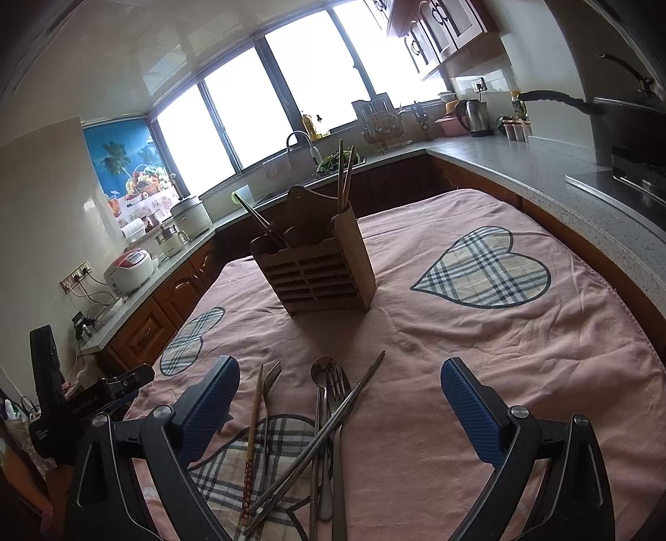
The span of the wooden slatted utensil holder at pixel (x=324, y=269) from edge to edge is 15.8 cm.
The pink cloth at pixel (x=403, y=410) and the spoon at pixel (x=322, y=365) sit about 10.6 cm from each other.
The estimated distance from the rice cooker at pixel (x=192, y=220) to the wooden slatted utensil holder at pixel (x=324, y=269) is 169.7 cm.
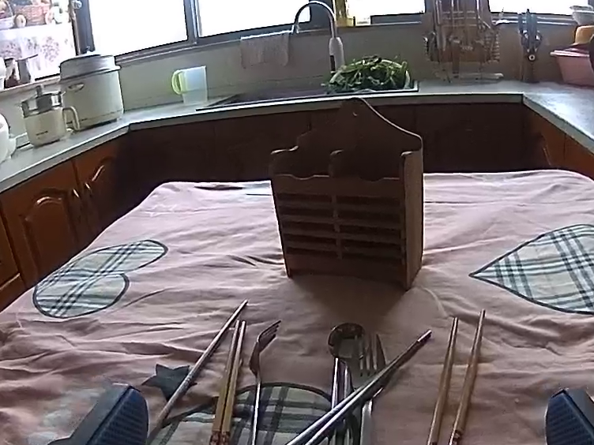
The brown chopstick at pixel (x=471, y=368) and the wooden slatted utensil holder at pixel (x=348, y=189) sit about 21.2 cm from each other.
